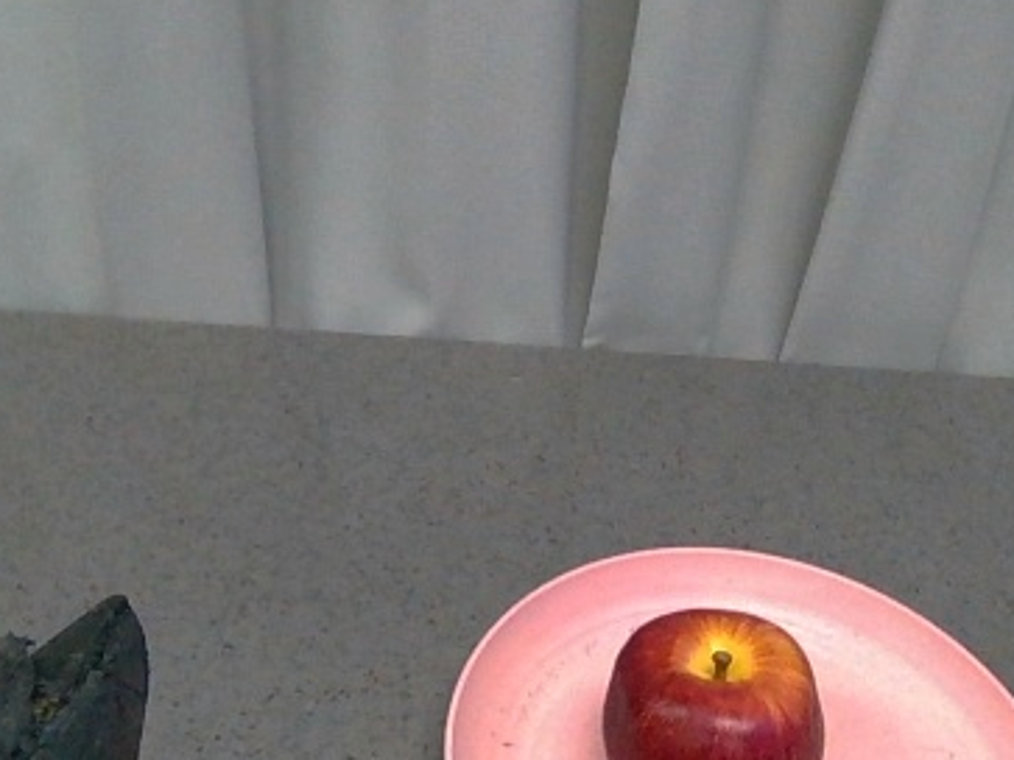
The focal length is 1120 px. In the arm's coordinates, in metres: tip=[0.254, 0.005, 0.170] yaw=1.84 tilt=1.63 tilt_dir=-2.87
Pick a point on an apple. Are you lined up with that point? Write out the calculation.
Apple: at (710, 705)
Spot straight below the gripper: below the image
Error right in the image ~ 0.065 m
Error up in the image ~ 0.201 m
Image right, in the arm's axes = (cos(yaw), sin(yaw)) = (cos(1.84), sin(1.84)) = (-0.266, 0.964)
Image up, in the arm's axes = (-sin(yaw), cos(yaw)) = (-0.964, -0.266)
Move = error right * image right + error up * image up = 0.065 * (-0.266, 0.964) + 0.201 * (-0.964, -0.266) = (-0.211, 0.009) m
Target = tip + move = (0.254, 0.005) + (-0.211, 0.009) = (0.043, 0.014) m
Length of the move = sqrt((-0.211)**2 + 0.009**2) = 0.211 m
Lined up (within 0.02 m)? 0.211 >= 0.02, so no
